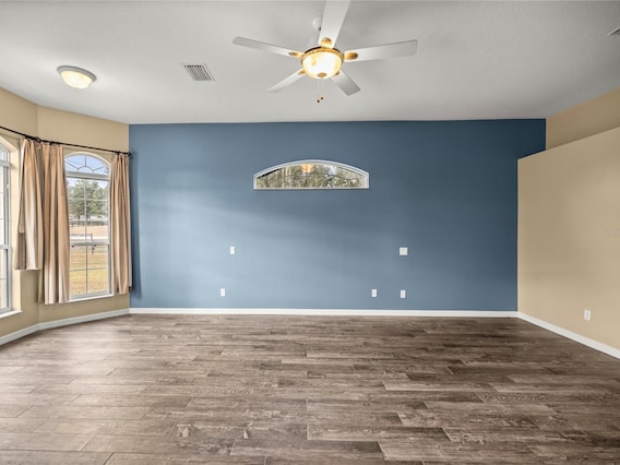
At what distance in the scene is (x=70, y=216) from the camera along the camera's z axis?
416 centimetres

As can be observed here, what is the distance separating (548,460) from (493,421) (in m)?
0.36

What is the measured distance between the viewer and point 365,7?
2.26m

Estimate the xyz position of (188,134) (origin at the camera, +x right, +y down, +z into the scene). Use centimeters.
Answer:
(-196, -156, 467)

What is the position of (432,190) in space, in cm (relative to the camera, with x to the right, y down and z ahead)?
(190, -66, 477)

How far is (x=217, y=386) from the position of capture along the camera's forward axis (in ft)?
8.27

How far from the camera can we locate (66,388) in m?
2.43

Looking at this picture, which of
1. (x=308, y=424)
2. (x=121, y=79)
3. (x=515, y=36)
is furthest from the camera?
(x=121, y=79)

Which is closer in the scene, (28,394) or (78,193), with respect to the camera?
(28,394)

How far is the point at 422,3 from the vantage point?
2258 millimetres

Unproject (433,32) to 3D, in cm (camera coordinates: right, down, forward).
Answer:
(104, -170, 258)

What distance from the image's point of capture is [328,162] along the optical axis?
15.5 ft

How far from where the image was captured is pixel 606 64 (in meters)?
3.16

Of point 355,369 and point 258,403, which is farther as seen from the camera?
point 355,369

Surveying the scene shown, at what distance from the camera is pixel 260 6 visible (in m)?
2.22

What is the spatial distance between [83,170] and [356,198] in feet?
13.6

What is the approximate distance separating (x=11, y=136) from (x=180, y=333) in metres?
3.21

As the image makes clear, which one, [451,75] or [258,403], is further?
[451,75]

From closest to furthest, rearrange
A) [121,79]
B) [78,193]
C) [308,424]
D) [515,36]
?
[308,424]
[515,36]
[121,79]
[78,193]

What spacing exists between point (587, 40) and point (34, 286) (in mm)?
6662

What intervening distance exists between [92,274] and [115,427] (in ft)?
10.4

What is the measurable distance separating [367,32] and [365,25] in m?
0.09

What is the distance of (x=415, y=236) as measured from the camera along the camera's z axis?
477 cm
